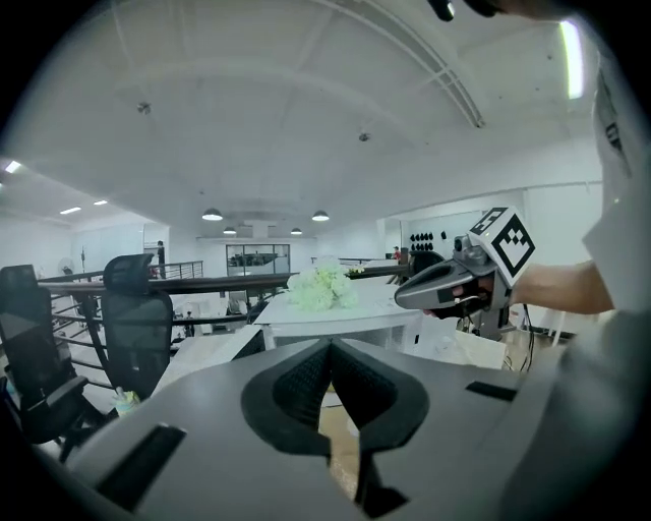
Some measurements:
| the point at (284, 187) depth value (m) | 4.5 |
| farther from lens, the point at (323, 120) or the point at (294, 188) | point at (294, 188) |
| camera-to-point at (438, 180) distance (m) | 2.6 |
| the point at (415, 162) depth (m) | 2.9 |
| the point at (327, 157) depth estimate (m) | 3.3 |
